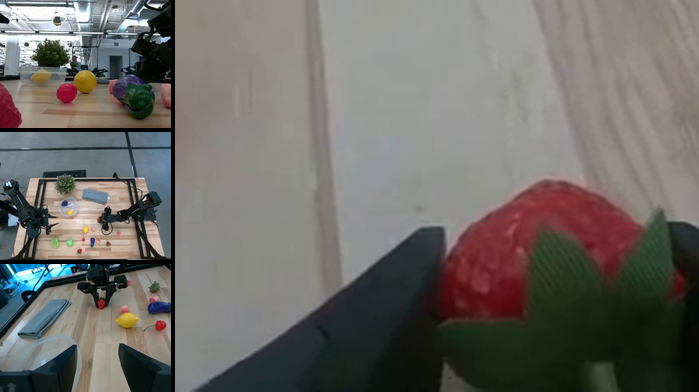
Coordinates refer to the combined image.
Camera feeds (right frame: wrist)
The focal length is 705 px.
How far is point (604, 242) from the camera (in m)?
0.09
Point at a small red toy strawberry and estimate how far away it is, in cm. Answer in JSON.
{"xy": [538, 253], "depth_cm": 8.2}
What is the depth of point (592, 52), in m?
0.13
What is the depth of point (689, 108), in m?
0.12
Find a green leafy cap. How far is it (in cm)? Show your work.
Location: (583, 332)
Edge pixels: (449, 364), (674, 364)
Span in pixels = 674 - 449 = 225 px
Actual span ≈ 2.8 cm
Distance from the camera = focal length × actual span / span in pixels = 705 × 2.8 / 225 = 8.8 cm
